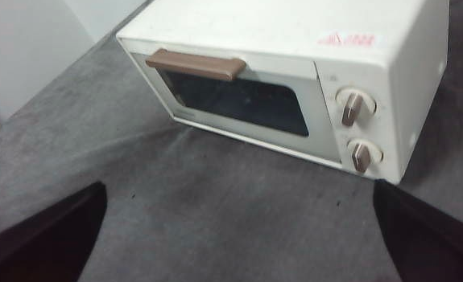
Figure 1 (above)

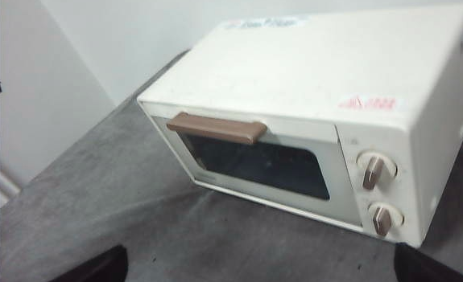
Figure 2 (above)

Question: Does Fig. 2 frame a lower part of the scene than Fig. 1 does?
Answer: no

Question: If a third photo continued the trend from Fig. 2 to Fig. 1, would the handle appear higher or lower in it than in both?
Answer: higher

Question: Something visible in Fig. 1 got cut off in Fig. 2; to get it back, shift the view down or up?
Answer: down

